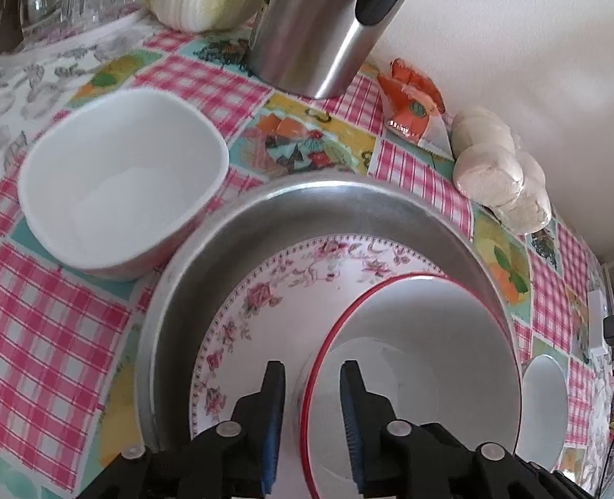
Check if the spot at pixel (564, 181) is closer to camera than the spot at pixel (184, 351). True or false? False.
Check if the spot at pixel (396, 400) is closer to camera than the spot at pixel (541, 309). True or false? True.
Check if the spot at pixel (551, 156) is closer to camera than the spot at pixel (252, 278). True or false? False.
What is the distance between the camera and the spot at pixel (285, 475)? Tell me briefly. The depth is 122 mm.
what is distance between the spot at pixel (252, 278) and the spot at pixel (541, 309)
Tell me briefly. Around 368 mm.
Find the real distance, not the image one, between the spot at pixel (564, 181) and the spot at pixel (551, 156). Tell me briefly. About 72 mm apart.
